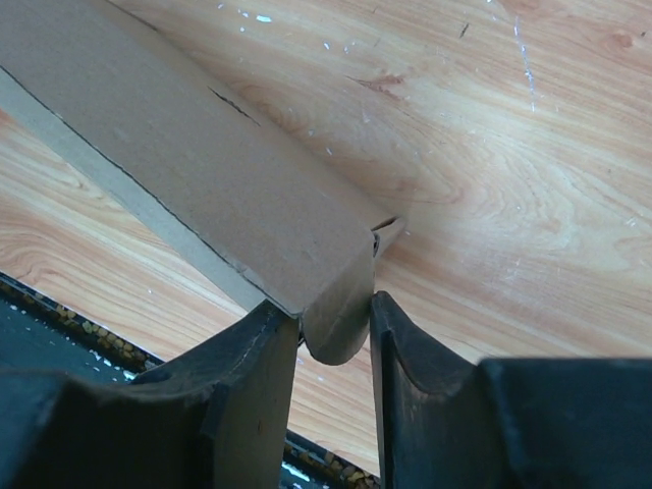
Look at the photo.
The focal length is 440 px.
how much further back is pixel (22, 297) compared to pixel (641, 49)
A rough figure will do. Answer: Approximately 0.12 m.
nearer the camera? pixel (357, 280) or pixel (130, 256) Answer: Pixel (357, 280).
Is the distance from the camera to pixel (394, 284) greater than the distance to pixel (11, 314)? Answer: No.
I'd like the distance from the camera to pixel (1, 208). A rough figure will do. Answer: Approximately 0.30 m.
